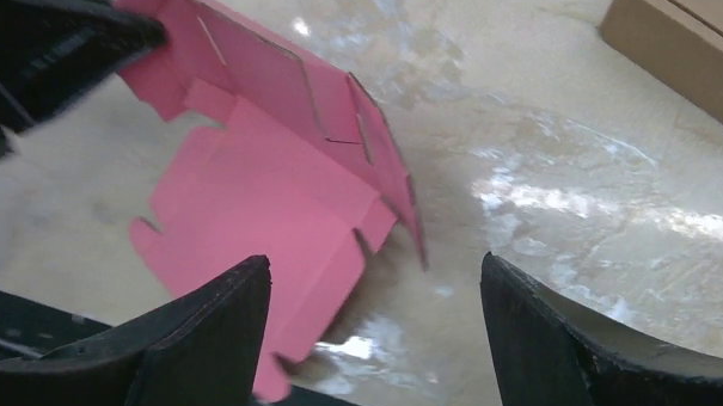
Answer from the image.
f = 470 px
Please find the distance between the pink sheet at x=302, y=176 and the gripper's fingertips. Report lengths in cm. Roughly 12.8 centimetres
What lateral offset separates the box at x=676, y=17 from the gripper's fingertips (cm)? 12.6 centimetres right
The box: still ahead of the fingertips after they advance 4 centimetres in the direction they face? Yes
